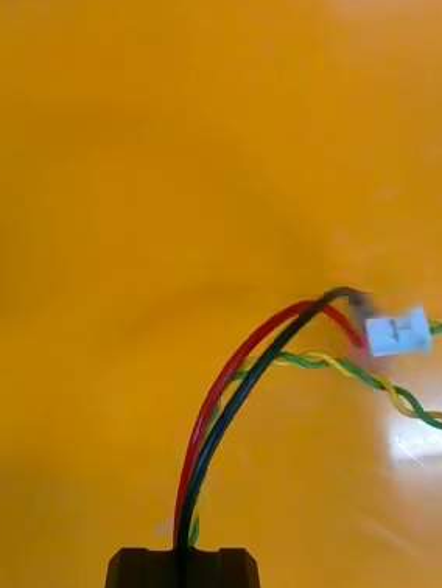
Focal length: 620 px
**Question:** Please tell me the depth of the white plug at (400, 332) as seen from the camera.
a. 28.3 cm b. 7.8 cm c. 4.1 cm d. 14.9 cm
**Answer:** d.

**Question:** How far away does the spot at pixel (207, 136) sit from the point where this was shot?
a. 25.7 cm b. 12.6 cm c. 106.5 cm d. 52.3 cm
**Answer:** b.

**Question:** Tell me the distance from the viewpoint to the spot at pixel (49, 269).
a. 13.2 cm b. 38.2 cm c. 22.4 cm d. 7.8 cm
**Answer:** a.

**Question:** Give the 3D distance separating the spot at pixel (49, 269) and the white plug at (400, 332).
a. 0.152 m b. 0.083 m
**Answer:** b.

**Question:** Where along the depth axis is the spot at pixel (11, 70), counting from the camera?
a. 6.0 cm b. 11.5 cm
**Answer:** b.

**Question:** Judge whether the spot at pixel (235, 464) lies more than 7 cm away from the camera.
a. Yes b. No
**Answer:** a.

